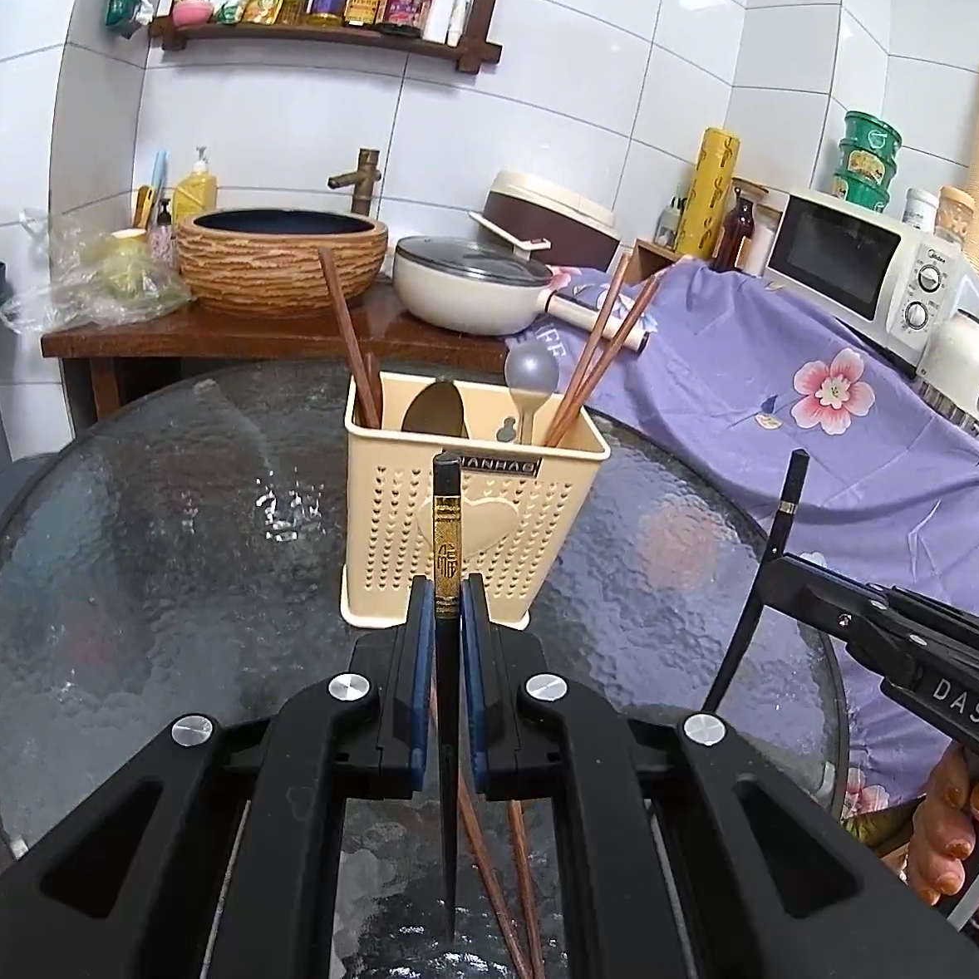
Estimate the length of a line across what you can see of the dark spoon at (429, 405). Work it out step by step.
Actual size ≈ 3.3 cm
Edges: (409, 404), (464, 409)
Size in pixels = √((464 − 409)² + (409 − 404)²) = 55 px
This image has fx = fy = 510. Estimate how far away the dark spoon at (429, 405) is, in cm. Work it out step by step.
Depth = focal length × actual size / size in pixels = 510 × 3.3 / 55 = 30.6 cm
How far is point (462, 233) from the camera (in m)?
1.14
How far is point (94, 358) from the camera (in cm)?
66.7
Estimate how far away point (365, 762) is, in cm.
6.5
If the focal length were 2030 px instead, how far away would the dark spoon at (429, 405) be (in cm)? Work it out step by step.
Depth = focal length × actual size / size in pixels = 2030 × 3.3 / 55 = 121.8 cm
